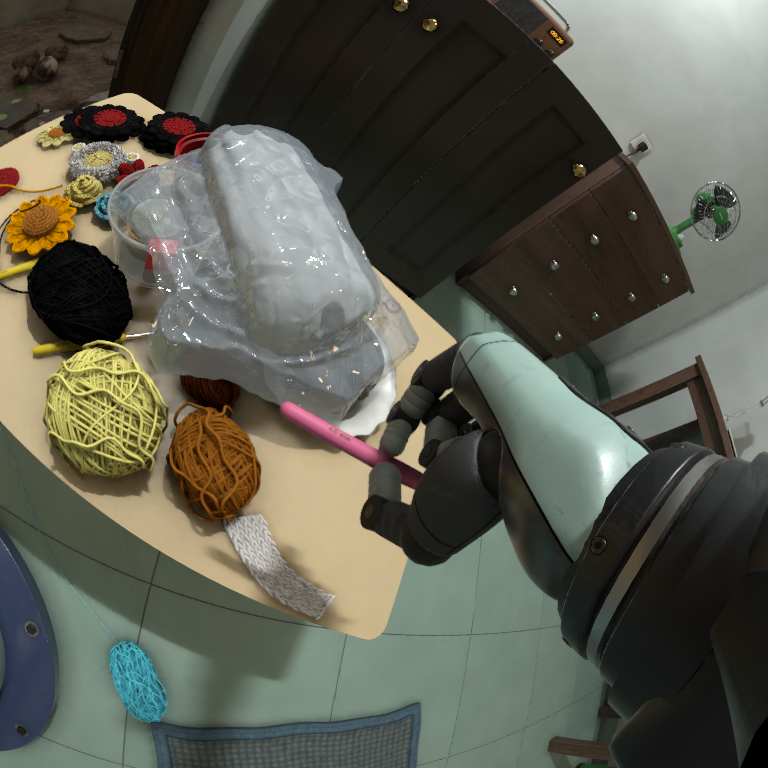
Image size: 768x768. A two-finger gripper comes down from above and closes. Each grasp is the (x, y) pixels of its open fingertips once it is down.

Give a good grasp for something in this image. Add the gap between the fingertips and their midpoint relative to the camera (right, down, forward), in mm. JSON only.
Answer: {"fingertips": [[168, 482], [255, 439]], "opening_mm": 85, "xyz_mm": [-137, 61, 255]}

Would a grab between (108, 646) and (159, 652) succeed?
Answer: No

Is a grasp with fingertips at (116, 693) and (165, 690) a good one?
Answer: Yes

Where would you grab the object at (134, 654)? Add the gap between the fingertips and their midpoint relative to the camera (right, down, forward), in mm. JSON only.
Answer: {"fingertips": [[115, 692], [162, 683]], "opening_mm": 89, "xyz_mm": [-394, 490, 311]}

